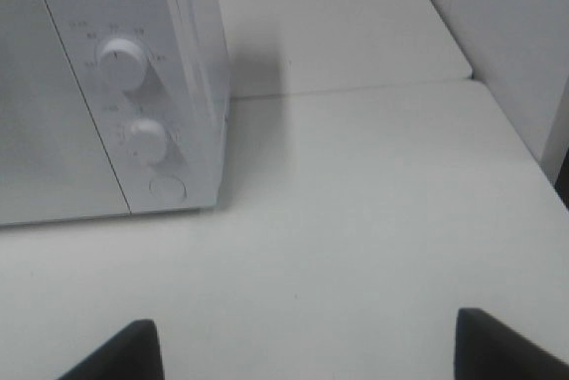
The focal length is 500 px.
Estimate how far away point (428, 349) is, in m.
0.420
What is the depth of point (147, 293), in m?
0.467
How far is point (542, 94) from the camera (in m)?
0.558
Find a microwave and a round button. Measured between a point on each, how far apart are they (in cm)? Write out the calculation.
Microwave: at (106, 90), depth ≈ 44.0 cm
Round button: at (122, 58), depth ≈ 40.6 cm
Gap across the image ≈ 3.1 cm
Depth gap = 44.0 − 40.6 = 3.4 cm
Straight-line distance = √(gap across the image² + depth gap²) = √(3.1² + 3.4²) = 4.6 cm
